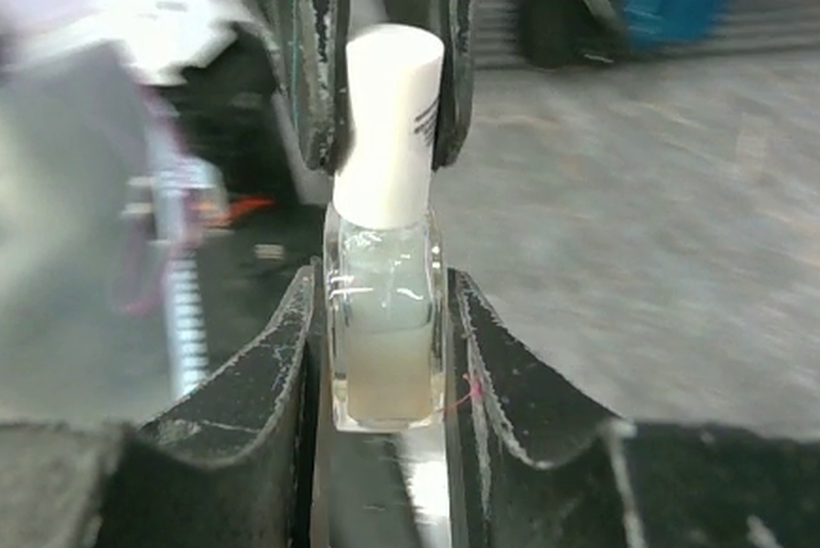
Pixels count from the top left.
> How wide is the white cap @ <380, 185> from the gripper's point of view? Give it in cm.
1.3cm.
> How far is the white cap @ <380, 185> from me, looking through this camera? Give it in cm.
11.9cm.
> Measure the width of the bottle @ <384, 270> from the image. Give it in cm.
1.9cm.
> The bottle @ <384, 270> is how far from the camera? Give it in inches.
4.8in.
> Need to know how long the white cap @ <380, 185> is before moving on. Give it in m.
0.034m.
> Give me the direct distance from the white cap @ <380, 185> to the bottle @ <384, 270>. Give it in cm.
1.4cm.
